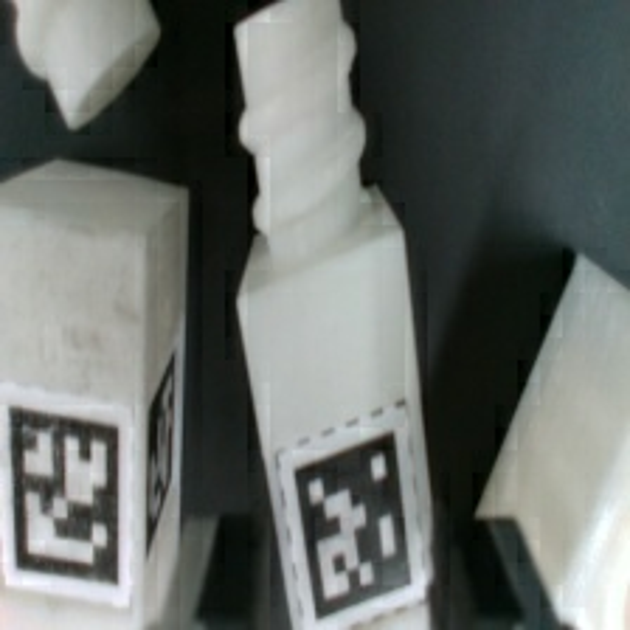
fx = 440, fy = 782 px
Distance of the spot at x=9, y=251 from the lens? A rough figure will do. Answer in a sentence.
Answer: The spot at x=9, y=251 has a depth from the camera of 3 in.
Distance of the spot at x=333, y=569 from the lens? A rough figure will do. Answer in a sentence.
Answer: The spot at x=333, y=569 has a depth from the camera of 3 in.
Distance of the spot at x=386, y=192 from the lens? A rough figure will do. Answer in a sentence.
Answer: The spot at x=386, y=192 has a depth from the camera of 4 in.
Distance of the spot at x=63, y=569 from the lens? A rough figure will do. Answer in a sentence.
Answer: The spot at x=63, y=569 has a depth from the camera of 4 in.
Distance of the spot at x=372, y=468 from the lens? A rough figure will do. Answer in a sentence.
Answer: The spot at x=372, y=468 has a depth from the camera of 3 in.
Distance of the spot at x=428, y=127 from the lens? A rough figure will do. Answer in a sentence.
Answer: The spot at x=428, y=127 has a depth from the camera of 4 in.
